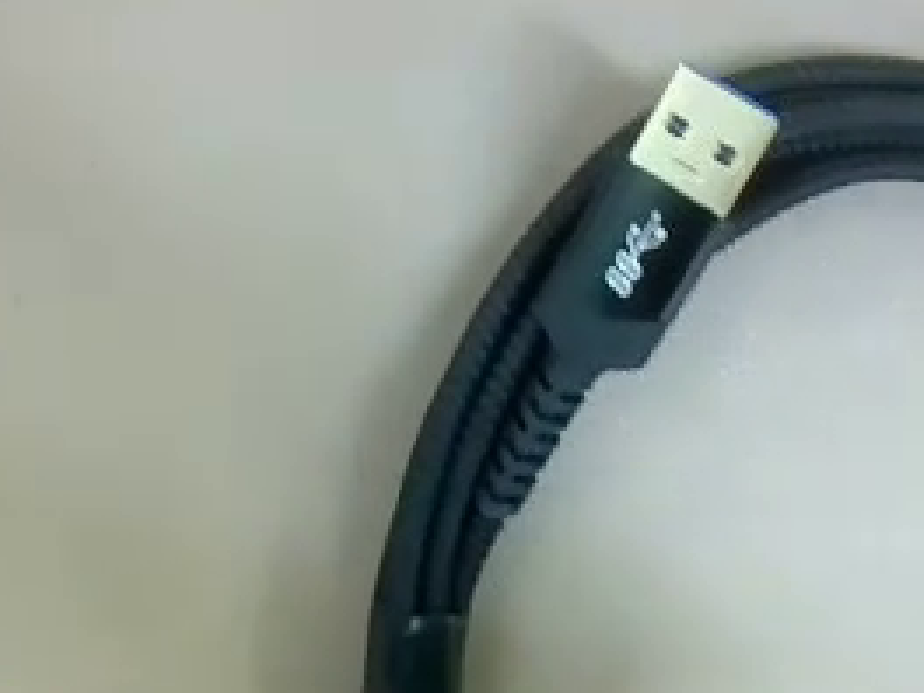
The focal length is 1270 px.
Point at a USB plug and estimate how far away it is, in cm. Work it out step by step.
Location: (645, 239)
Opposite edges: (568, 368), (730, 90)
Size in the image = √((730 − 568)² + (368 − 90)²) = 322 px
Actual size ≈ 3.7 cm
Depth = focal length × actual size / size in the image = 1270 × 3.7 / 322 = 14.6 cm
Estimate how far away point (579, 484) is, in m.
0.168
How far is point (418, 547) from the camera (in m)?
0.158
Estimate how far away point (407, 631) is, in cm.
16.1
